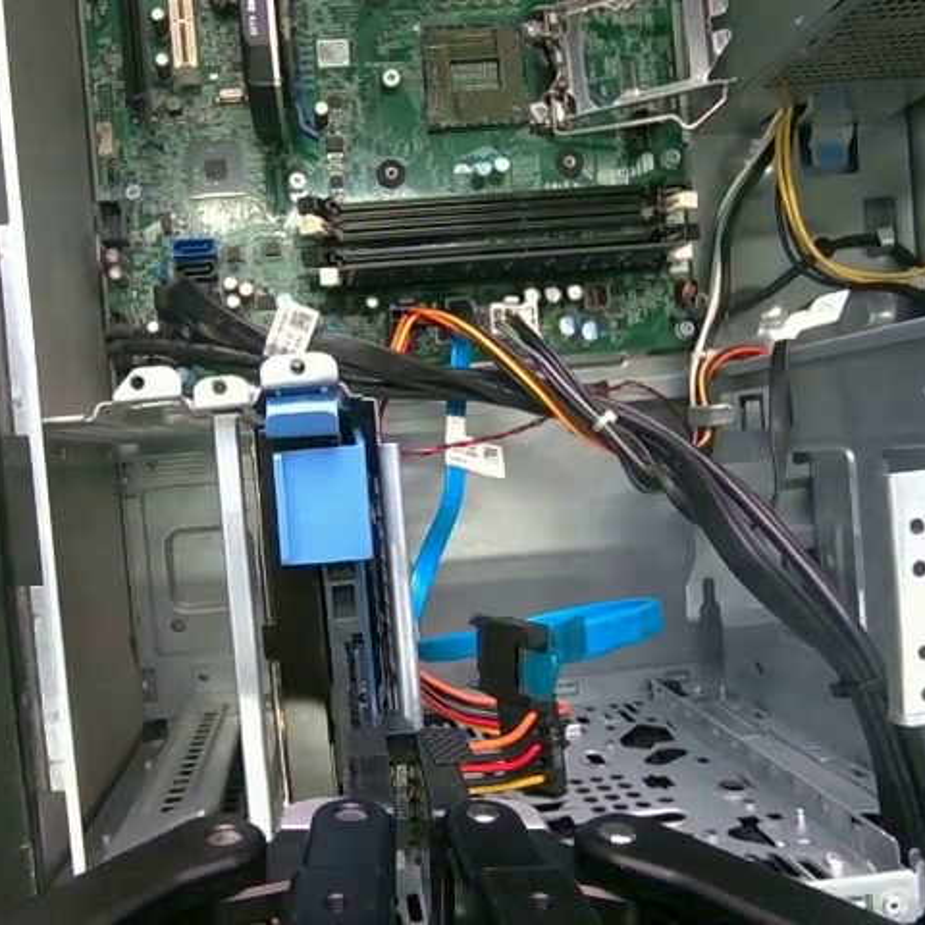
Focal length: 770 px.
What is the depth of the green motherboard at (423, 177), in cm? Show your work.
Actual size: about 24.2 cm
Opposite edges: (97, 177), (683, 177)
Size in pixels = 683 - 97 = 586 px
Distance = focal length * actual size / size in pixels = 770 * 24.2 / 586 = 31.8 cm
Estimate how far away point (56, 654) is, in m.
0.163
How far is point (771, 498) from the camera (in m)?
0.252
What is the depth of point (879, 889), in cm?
17.1
